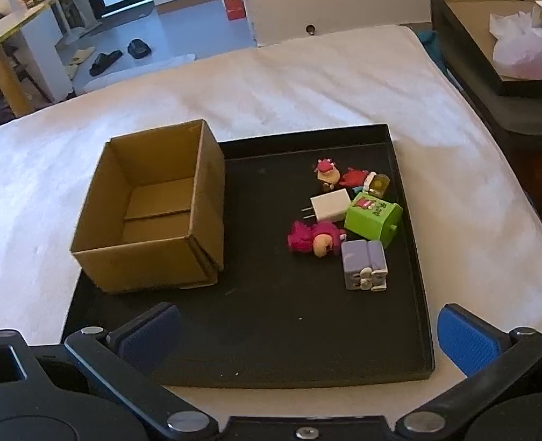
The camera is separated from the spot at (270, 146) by 571mm.
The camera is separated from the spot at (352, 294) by 415mm.
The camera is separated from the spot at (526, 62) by 561mm.
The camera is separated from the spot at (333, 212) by 466mm.
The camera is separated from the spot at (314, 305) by 418mm.
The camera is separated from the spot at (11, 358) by 72mm.
